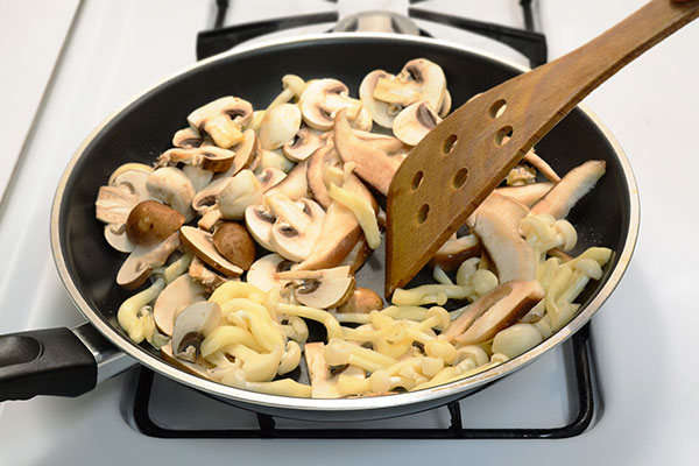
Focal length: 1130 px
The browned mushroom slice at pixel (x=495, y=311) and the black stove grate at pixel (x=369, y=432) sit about 0.081 metres from each other.
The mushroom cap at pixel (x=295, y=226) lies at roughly 0.589 metres from the camera.
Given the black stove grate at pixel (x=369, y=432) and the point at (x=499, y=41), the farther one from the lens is the point at (x=499, y=41).
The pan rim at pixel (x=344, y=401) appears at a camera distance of 0.475 metres.
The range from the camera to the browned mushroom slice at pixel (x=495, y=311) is 0.530 metres.
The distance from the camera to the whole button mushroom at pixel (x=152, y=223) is 0.581 metres.
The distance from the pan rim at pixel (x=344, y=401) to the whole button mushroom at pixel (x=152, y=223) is 0.164 metres.
